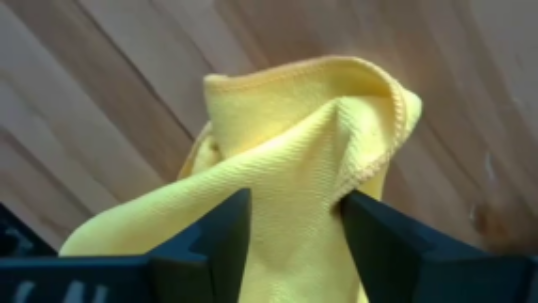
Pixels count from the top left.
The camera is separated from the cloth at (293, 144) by eleven centimetres.
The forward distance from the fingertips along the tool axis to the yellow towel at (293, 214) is one centimetre.
